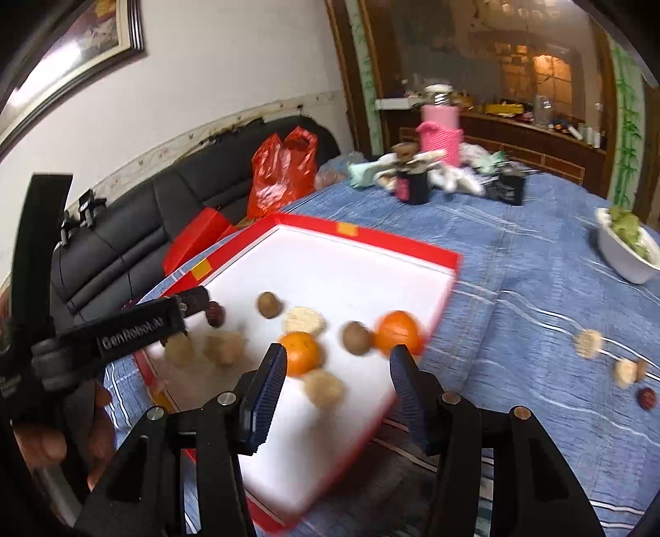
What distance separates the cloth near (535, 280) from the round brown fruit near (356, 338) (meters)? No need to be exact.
approx. 0.20 m
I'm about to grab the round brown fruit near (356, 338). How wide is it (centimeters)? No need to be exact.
approx. 2 cm
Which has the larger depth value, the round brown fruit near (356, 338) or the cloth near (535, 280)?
the cloth
